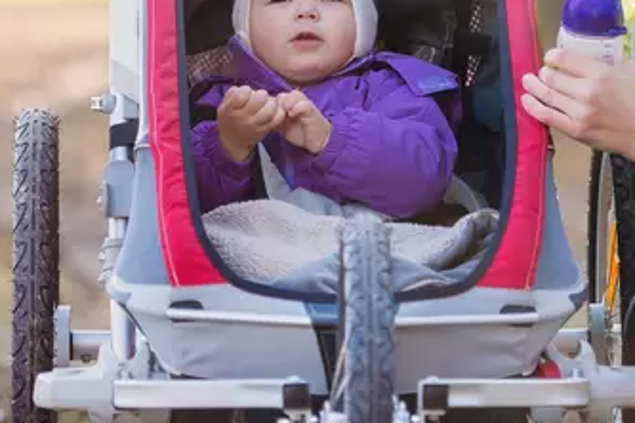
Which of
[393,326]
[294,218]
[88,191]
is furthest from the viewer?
[88,191]

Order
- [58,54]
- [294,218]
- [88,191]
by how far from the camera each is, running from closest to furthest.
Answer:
[294,218] → [88,191] → [58,54]

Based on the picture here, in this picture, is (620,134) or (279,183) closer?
(620,134)

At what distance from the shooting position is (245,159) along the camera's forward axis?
689 centimetres

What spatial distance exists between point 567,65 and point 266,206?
785 millimetres

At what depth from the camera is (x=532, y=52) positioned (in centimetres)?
658

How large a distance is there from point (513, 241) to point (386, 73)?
114 cm

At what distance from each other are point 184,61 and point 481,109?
108cm

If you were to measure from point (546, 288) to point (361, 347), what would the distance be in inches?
35.8

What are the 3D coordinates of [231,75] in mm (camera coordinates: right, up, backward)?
(-149, 237, -7363)

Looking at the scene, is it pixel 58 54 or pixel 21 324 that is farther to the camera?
pixel 58 54

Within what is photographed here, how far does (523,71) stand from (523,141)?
0.64ft

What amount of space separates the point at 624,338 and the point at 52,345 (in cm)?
101

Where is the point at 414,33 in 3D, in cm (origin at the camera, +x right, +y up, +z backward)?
(18, 33, -782)

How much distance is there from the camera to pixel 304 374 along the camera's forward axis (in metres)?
5.94

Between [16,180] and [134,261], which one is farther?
[16,180]

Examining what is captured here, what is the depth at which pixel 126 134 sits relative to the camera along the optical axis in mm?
6916

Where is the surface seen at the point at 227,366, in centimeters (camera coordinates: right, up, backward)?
(-13, -22, -598)

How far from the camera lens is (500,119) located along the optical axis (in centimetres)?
724

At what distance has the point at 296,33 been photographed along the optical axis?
7141mm

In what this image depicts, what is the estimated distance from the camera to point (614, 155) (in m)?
7.07

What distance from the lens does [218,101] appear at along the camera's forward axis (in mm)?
7220

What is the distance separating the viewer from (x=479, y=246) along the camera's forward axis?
650cm
